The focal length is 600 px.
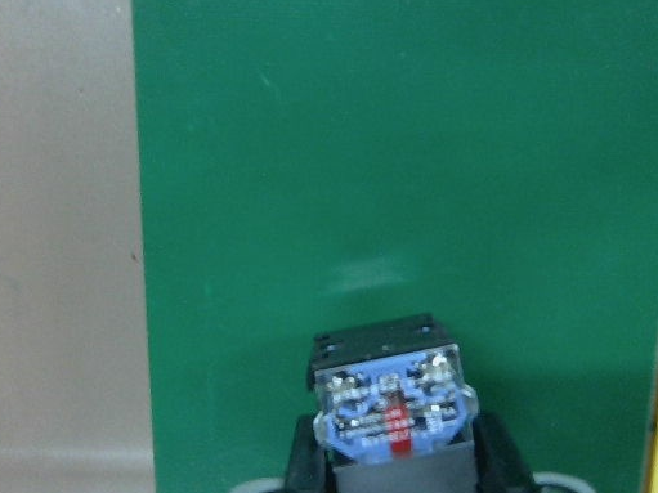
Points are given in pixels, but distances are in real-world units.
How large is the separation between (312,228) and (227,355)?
4.5 cm

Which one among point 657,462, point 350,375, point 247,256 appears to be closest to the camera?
point 350,375

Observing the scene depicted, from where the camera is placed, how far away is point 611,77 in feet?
0.51

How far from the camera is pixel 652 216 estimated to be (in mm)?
162

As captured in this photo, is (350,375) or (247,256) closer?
(350,375)

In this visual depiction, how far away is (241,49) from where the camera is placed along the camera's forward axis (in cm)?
15.6

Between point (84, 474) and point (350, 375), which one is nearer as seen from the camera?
point (350, 375)

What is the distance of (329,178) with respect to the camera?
0.16 m

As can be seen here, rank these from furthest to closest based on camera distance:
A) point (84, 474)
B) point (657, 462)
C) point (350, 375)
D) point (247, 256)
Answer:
point (84, 474), point (657, 462), point (247, 256), point (350, 375)

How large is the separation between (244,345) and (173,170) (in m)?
0.05

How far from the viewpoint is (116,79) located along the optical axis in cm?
22.9

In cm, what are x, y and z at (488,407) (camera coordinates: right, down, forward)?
(4.7, 4.7, 17.6)

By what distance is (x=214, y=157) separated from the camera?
162 millimetres

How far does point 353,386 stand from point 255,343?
0.04 meters

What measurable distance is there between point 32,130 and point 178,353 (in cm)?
12.0

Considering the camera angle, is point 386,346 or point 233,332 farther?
point 233,332

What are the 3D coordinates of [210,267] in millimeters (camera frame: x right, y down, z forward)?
(-33, 6, 168)

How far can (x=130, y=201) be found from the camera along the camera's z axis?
239mm

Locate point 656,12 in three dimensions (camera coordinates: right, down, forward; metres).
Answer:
(0.085, -0.061, 0.150)

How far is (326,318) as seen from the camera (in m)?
0.17

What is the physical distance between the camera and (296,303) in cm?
17.0

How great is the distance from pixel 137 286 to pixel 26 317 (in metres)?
0.05
